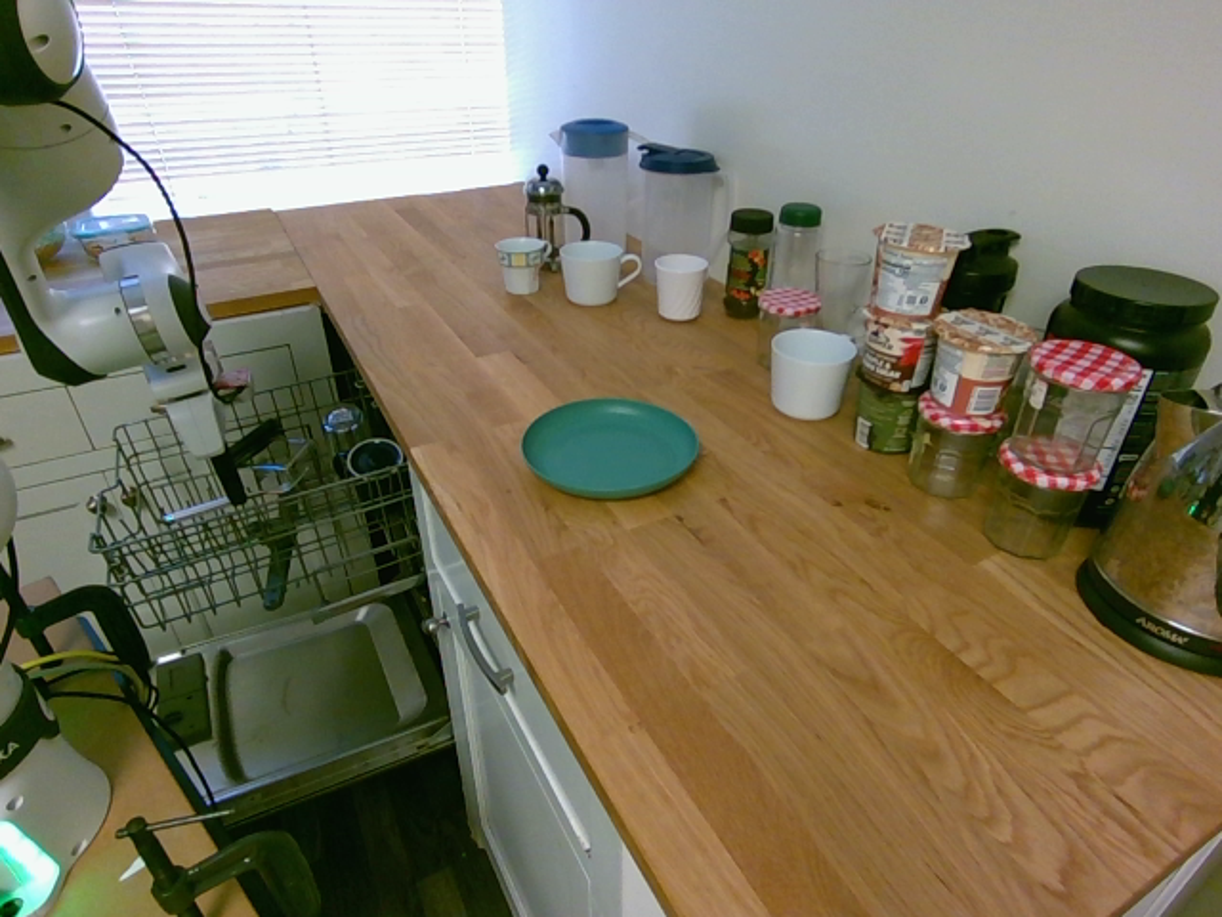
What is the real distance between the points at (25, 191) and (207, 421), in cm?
32.1
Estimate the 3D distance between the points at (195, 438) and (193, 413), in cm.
3.1
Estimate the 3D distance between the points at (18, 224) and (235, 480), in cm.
42.9
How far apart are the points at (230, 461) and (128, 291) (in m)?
0.27
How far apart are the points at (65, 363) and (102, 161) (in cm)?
25.4
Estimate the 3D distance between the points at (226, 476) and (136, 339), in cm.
25.2
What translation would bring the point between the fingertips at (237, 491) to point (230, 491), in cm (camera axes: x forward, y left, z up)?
-1.4, 0.4, 0.1
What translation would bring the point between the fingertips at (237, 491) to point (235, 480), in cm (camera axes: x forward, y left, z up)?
-1.8, -0.7, 1.7
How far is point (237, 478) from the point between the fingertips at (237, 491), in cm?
2.8
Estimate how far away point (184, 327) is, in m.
0.83
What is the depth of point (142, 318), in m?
0.81
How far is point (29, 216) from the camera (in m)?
0.66
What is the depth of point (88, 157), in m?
0.64
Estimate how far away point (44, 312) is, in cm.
75.2
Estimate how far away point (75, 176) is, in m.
0.64
